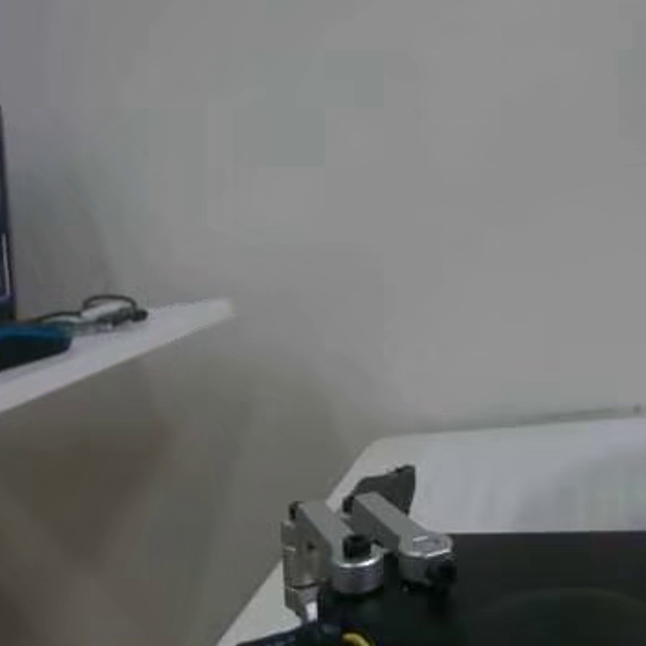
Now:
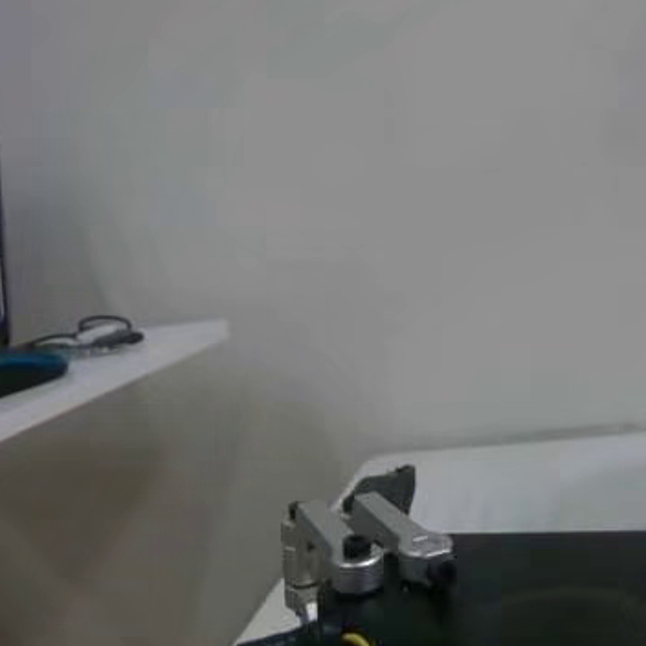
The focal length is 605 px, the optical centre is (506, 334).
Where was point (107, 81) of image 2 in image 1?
[111, 58]
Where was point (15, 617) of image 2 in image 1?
[24, 595]
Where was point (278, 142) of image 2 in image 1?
[282, 120]
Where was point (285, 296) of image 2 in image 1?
[290, 276]
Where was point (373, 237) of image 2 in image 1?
[378, 217]
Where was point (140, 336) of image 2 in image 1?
[145, 314]
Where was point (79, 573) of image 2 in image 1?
[87, 553]
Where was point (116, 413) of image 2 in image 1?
[122, 394]
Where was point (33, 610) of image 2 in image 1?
[42, 588]
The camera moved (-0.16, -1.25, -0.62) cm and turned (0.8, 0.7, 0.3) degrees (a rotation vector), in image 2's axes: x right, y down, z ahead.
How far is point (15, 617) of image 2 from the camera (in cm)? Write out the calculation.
Match in image 1: (24, 595)
Lens distortion: too large to triangulate
Estimated depth: about 94.2 cm
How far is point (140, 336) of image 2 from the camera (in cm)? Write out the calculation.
Match in image 1: (145, 314)
Lens distortion: small
Without the rotation = (145, 314) rotated by (-0.8, -0.7, -0.3) degrees = (135, 324)
Disparity in y = 324 - 336 = -12 px
Pixels from centre = 324 - 334 = -10 px
Depth = (focal length * move down - pixels from centre * move ahead) / disparity = (605 * (-1.25) - (-10) * (-0.62)) / (-12) = (-756.25 - 6.2) / (-12) = -762.45 / (-12) = 63.5 cm
